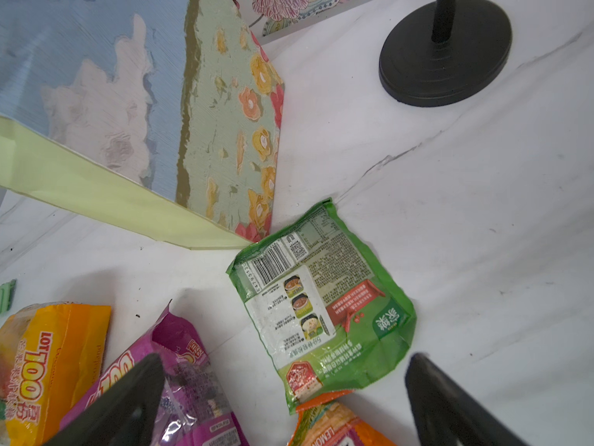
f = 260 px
Prompt: Is it wrong to say that the green packet near (331,313) sits right of the orange-yellow packet near (43,359) from the camera's point of view?
Response: no

Prompt: If I widen the canvas only on the side where the green packet near (331,313) lies relative to the gripper, do I extend the right or left edge?
Response: right

